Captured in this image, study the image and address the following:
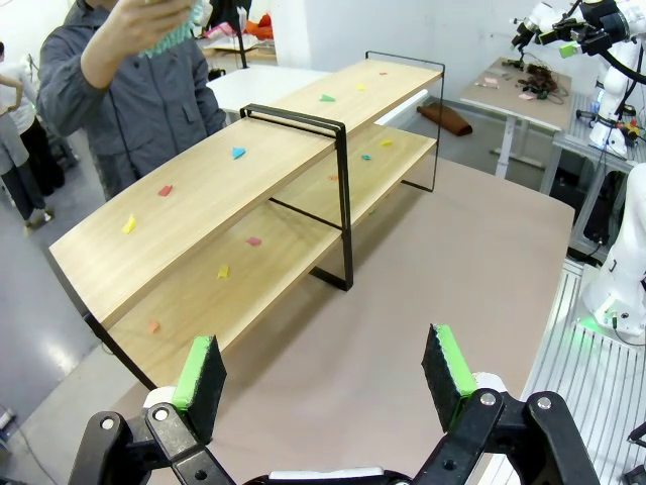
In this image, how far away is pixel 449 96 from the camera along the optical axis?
3.335m

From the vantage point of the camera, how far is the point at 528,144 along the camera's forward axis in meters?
2.851

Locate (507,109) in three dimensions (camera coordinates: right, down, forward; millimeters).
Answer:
(915, -692, 1592)

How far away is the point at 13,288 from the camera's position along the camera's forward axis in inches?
81.78

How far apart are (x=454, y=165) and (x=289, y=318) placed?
704 mm

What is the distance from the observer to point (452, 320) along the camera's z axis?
671 millimetres

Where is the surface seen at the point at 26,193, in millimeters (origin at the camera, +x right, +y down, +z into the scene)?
(-2553, -467, 2384)

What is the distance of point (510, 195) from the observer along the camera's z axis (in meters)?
0.932

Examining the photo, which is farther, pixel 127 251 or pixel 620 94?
pixel 620 94

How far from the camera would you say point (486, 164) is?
8.946 ft

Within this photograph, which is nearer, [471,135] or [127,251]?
[127,251]

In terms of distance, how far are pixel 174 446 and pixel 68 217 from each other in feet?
11.082

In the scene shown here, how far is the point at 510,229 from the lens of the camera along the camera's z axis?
83.7 centimetres

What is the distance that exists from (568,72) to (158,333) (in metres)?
3.386

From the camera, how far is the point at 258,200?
42.9 cm

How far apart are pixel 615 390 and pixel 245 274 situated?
34.23 inches

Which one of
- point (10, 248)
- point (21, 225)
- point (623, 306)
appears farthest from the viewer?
point (21, 225)

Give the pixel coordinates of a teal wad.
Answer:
[174, 38]
